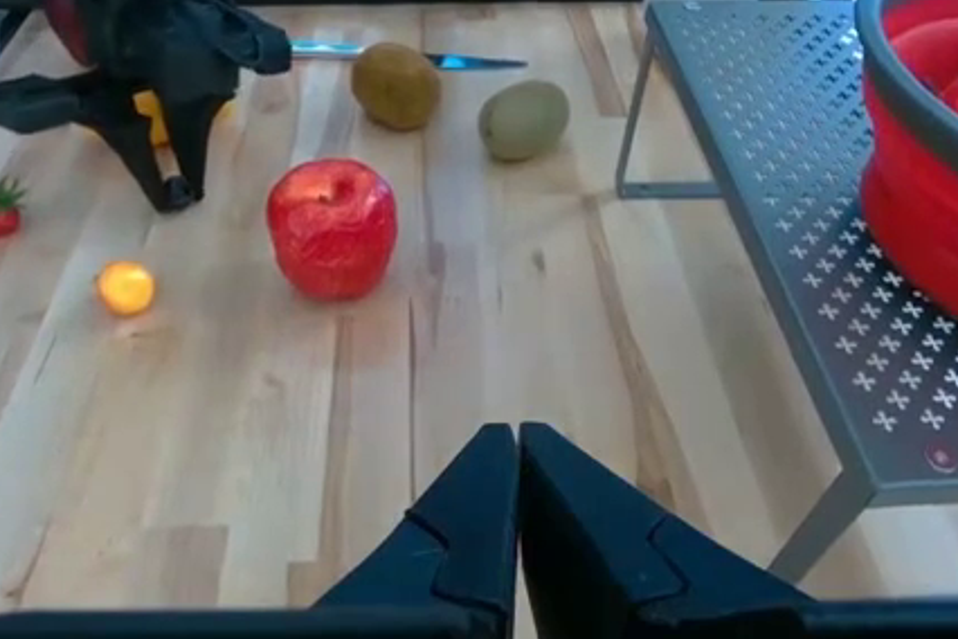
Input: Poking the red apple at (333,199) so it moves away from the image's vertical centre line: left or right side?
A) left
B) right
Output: B
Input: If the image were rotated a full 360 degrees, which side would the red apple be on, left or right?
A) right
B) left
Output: B
